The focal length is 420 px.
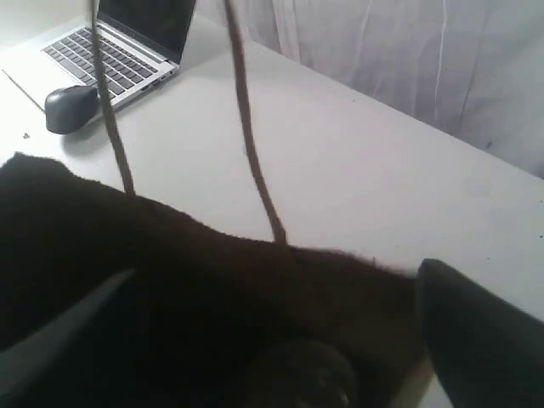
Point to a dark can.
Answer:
[297, 374]

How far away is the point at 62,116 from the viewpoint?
637 millimetres

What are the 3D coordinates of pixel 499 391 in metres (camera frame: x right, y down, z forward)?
(0.036, 0.033, 0.067)

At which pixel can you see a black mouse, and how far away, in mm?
[68,106], 637 mm

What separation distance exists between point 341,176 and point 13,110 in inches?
22.12

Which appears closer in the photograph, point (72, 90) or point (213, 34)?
point (72, 90)

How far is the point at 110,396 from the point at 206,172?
0.47 meters

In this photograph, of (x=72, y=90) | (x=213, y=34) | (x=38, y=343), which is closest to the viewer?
(x=38, y=343)

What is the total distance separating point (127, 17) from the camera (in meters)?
0.81

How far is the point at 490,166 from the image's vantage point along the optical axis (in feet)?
1.62

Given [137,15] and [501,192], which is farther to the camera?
[137,15]

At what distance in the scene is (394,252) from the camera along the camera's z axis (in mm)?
434

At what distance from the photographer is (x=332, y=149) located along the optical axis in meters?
0.55

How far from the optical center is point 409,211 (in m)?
0.47

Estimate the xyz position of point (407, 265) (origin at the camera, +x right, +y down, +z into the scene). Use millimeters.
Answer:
(137, 81, 423)

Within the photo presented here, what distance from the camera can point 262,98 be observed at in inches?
25.35

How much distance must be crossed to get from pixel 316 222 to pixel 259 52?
38.5 centimetres

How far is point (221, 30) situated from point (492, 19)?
19.28 inches

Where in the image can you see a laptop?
(127,42)

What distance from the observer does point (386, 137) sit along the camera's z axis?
0.55m
